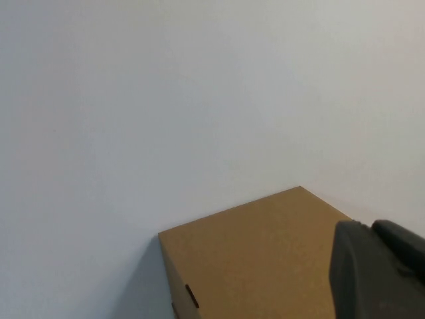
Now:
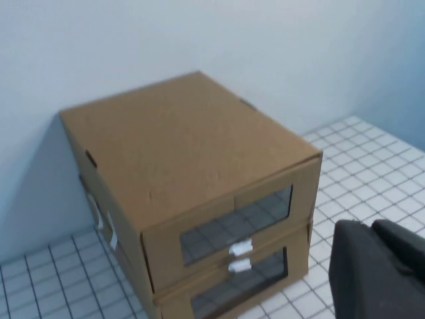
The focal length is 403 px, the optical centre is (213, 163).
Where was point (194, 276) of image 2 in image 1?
out of view
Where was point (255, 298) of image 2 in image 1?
out of view
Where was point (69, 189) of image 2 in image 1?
[162, 315]
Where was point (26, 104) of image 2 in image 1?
[127, 227]
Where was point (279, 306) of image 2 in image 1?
out of view
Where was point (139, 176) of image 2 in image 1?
out of view
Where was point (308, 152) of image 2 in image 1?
out of view
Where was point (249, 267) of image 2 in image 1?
out of view
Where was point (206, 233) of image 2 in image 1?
out of view
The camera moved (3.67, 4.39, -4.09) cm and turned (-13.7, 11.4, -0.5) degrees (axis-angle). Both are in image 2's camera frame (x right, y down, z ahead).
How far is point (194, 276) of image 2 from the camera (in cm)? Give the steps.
Match in image 1: out of view, so can't triangulate
Depth ≈ 55.3 cm
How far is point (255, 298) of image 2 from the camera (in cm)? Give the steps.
Match in image 1: out of view, so can't triangulate
Depth ≈ 66.6 cm
